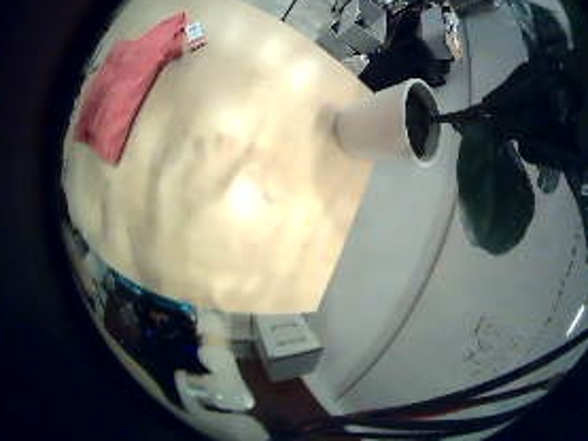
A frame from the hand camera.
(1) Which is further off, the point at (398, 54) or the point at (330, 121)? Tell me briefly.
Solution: Looks like the point at (398, 54).
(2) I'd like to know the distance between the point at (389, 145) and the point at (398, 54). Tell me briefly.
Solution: Roughly 1.037 meters in a straight line.
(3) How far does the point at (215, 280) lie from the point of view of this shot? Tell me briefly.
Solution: 0.406 meters from the camera.
